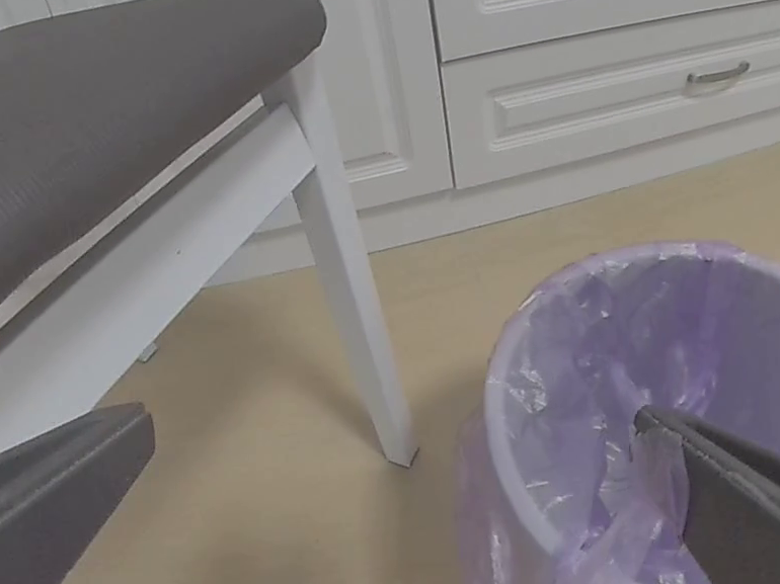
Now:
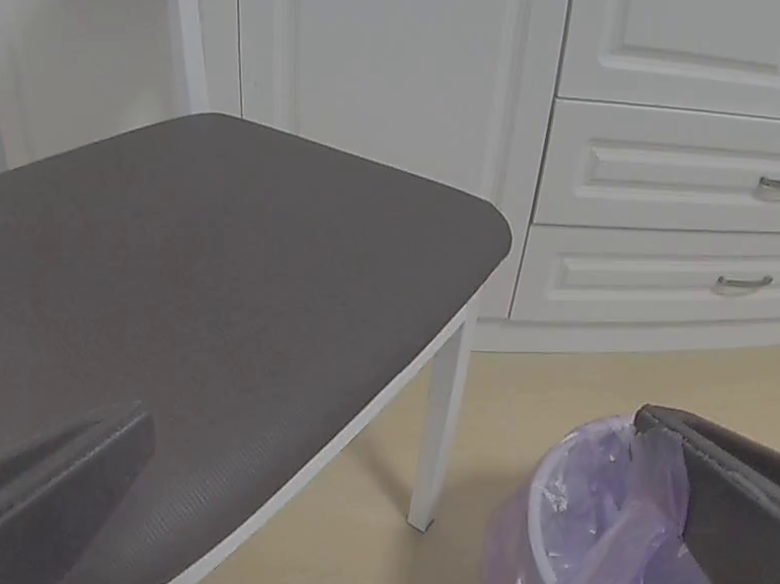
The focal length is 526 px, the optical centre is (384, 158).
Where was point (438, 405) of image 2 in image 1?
[343, 304]
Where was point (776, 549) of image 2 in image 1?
on the gripper
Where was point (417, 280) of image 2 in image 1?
[129, 90]
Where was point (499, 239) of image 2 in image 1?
[299, 18]
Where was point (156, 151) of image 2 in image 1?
out of view
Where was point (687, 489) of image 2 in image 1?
on the gripper
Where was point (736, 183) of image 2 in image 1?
out of view
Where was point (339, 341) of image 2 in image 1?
out of view
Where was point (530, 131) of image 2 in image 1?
out of view
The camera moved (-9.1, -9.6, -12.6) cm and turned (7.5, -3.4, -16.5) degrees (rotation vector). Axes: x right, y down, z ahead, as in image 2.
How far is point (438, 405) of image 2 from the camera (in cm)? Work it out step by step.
In image 1: (343, 304)
Lens distortion: too large to triangulate
Depth by eye: about 46.0 cm
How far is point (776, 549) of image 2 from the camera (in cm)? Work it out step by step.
In image 1: it moves with the camera, so can't triangulate
Depth by eye: about 4.6 cm
